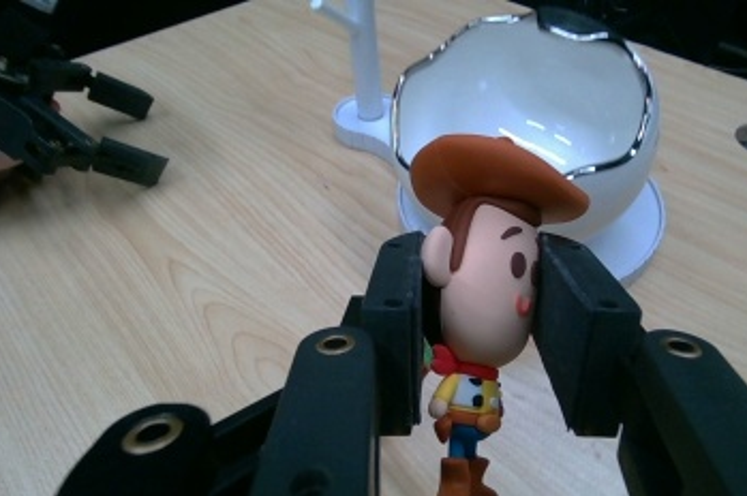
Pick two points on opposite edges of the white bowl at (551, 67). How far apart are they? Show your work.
Actual span ~ 13.3 cm
Edges: (395, 86), (653, 150)
Span in pixels = sqrt((653 - 395)**2 + (150 - 86)**2) = 266 px
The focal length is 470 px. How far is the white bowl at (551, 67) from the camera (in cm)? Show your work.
Distance = focal length * actual span / span in pixels = 470 * 13.3 / 266 = 23.5 cm
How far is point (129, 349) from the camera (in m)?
0.240
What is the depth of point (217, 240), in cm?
29.1
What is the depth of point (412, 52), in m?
0.455
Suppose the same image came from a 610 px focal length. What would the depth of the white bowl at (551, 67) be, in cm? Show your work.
Distance = focal length * actual span / span in pixels = 610 * 13.3 / 266 = 30.5 cm
